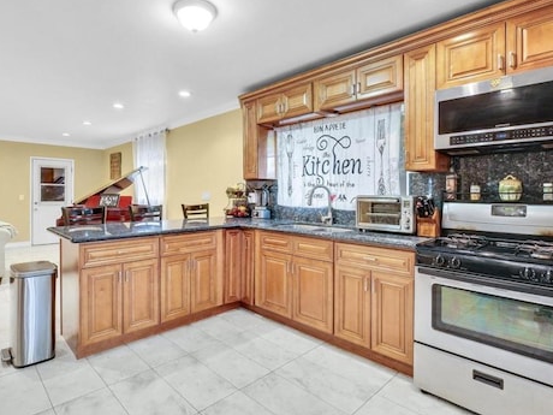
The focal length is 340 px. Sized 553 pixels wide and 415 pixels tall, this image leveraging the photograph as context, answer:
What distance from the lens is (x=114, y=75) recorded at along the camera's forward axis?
345 centimetres

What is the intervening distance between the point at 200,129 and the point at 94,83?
1.77 metres

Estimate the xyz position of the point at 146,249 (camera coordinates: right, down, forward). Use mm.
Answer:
(-1077, 341, 2748)

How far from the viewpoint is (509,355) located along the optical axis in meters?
1.91

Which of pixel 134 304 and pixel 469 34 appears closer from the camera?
pixel 469 34

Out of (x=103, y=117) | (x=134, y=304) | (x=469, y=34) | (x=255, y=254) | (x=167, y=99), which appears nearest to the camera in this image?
(x=469, y=34)

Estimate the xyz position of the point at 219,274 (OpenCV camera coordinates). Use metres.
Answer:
(-0.57, 0.65, 3.35)

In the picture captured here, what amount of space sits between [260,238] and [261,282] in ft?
1.37

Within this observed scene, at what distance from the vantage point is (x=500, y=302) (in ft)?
6.34

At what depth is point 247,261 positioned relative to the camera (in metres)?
3.48

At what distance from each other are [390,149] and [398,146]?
0.26 ft

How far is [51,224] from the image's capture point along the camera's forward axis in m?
7.63

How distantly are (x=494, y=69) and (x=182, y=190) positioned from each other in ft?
15.2

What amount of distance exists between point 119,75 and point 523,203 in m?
3.69

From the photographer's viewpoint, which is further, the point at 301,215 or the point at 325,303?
the point at 301,215

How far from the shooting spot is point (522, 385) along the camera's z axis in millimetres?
1873

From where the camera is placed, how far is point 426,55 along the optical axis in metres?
2.50

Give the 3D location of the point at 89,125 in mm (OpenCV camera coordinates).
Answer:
(-3450, -1509, 5994)

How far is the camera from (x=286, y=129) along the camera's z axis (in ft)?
12.6

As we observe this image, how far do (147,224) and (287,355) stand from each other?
1.79 meters

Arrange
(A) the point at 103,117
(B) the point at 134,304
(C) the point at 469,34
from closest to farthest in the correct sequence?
(C) the point at 469,34
(B) the point at 134,304
(A) the point at 103,117

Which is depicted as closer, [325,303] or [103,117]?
[325,303]

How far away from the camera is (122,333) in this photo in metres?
2.66
